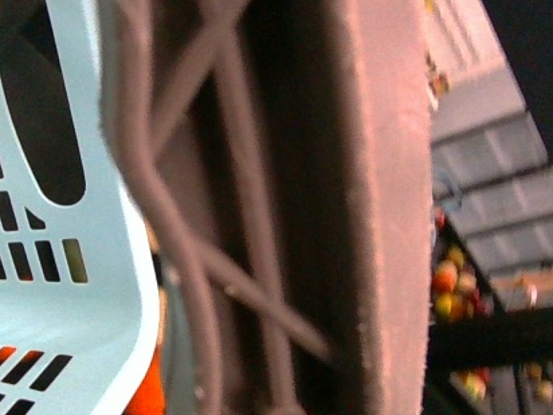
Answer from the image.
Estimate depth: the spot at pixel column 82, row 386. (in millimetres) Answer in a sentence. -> From the viewpoint of this photo, the spot at pixel column 82, row 386 is 224 millimetres away.
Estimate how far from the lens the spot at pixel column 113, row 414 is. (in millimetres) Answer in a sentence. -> The spot at pixel column 113, row 414 appears at a camera distance of 219 millimetres.
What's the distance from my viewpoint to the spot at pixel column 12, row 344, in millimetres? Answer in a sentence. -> The depth of the spot at pixel column 12, row 344 is 248 millimetres.
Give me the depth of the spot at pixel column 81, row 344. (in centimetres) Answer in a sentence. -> Measured from the camera, the spot at pixel column 81, row 344 is 24.7 centimetres away.
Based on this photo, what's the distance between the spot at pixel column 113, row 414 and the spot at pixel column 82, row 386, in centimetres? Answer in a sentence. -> The straight-line distance between the spot at pixel column 113, row 414 and the spot at pixel column 82, row 386 is 1.9 centimetres.
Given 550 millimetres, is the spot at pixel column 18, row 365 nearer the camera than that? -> yes
